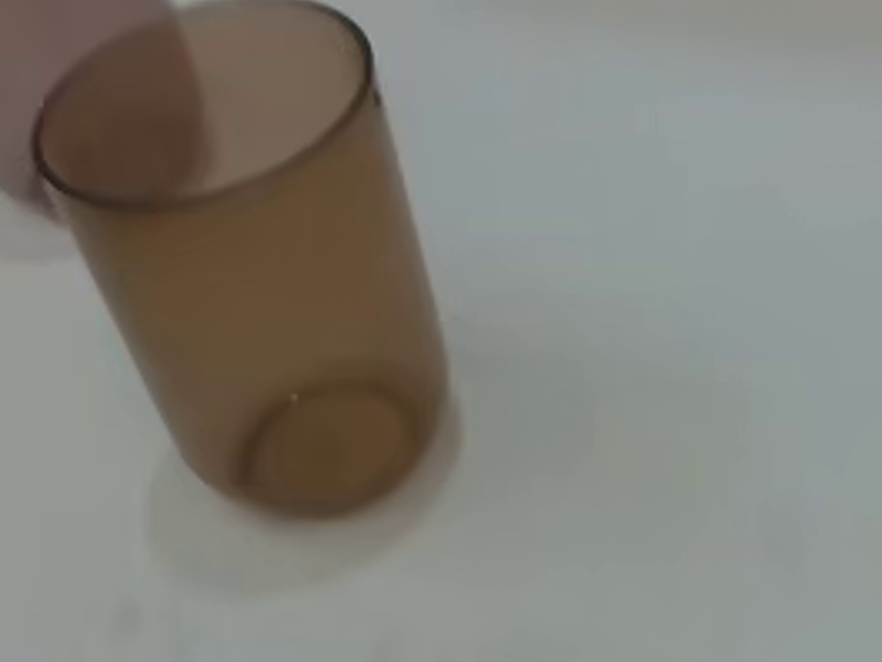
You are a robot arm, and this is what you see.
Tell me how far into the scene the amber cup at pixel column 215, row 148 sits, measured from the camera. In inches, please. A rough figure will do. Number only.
16
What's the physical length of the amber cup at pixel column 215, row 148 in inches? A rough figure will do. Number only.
4
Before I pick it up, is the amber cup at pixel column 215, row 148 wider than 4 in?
no
